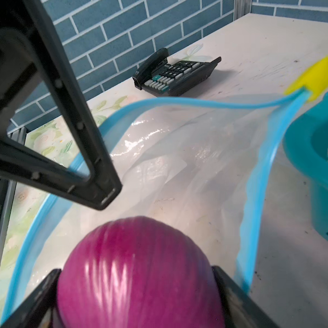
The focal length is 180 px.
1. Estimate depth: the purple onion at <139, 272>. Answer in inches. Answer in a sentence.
In camera coordinates, the purple onion at <139, 272> has a depth of 2.5in.
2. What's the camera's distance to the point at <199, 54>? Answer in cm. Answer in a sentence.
The point at <199, 54> appears at a camera distance of 50.4cm.
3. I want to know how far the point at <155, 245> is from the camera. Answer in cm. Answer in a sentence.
The camera sees the point at <155, 245> at a depth of 7.0cm.
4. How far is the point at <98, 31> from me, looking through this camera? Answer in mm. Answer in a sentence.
The range from the camera to the point at <98, 31> is 475mm.
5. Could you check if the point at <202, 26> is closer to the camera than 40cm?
Nope.
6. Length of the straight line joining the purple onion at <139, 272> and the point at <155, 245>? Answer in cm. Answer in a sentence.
Between the purple onion at <139, 272> and the point at <155, 245>, the distance is 1.1cm.
